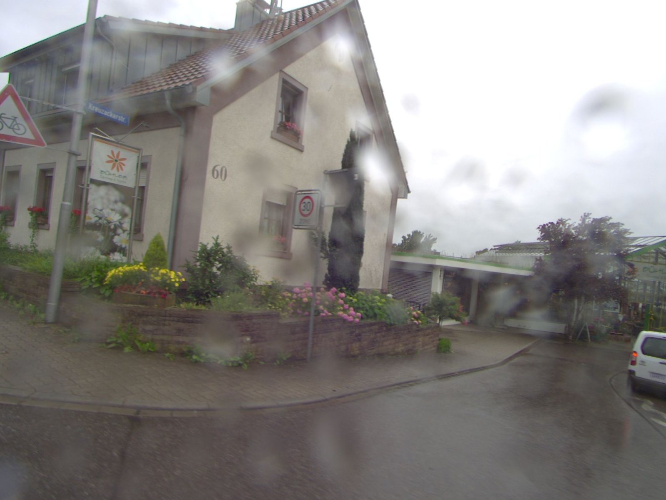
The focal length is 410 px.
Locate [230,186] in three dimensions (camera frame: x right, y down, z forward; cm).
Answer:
(-227, -137, 930)

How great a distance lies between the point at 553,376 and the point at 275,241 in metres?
9.24

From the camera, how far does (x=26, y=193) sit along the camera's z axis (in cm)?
1288

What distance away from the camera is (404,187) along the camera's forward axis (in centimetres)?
1567

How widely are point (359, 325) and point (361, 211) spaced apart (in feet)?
12.1

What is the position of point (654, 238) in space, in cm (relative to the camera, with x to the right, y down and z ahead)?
(2020, -73, 2507)

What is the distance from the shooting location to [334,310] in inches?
365

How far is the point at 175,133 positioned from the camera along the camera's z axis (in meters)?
8.79

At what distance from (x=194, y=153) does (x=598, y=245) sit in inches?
917

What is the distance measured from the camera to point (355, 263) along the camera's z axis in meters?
11.3

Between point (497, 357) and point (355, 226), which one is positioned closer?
point (355, 226)

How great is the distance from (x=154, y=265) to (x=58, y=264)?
50.6 inches

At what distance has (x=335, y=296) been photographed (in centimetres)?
892

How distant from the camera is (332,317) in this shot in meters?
7.93

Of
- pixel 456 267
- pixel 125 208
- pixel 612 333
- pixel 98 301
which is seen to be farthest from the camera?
pixel 612 333

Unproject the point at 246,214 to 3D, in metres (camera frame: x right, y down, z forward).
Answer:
(-2.02, -0.80, 9.76)

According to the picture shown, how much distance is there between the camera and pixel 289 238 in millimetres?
10983

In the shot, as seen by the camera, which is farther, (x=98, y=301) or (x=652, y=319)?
(x=652, y=319)

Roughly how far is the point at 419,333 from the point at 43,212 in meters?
11.2

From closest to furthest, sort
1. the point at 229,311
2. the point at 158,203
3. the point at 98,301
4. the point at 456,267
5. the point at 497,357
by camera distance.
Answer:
the point at 229,311
the point at 98,301
the point at 158,203
the point at 497,357
the point at 456,267

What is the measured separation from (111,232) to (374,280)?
9.06 m

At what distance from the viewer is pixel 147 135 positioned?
9.37 meters

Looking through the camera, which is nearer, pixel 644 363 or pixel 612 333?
pixel 644 363
